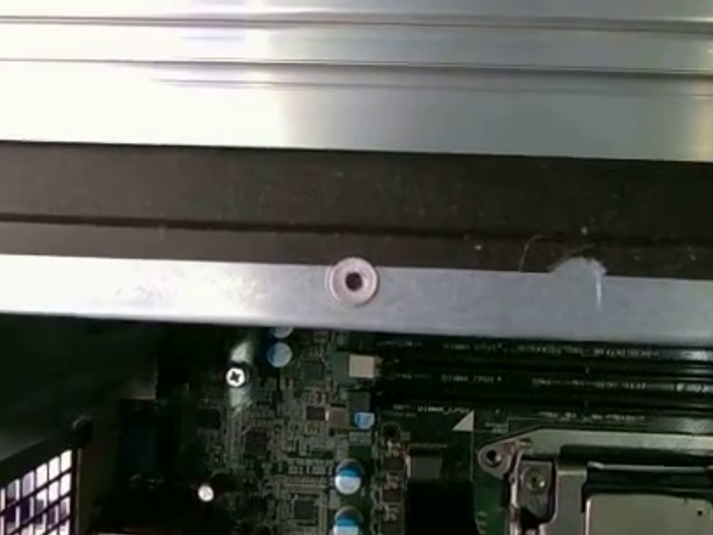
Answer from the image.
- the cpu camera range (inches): 8.2
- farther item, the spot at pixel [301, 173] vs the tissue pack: no tissue pack in this image
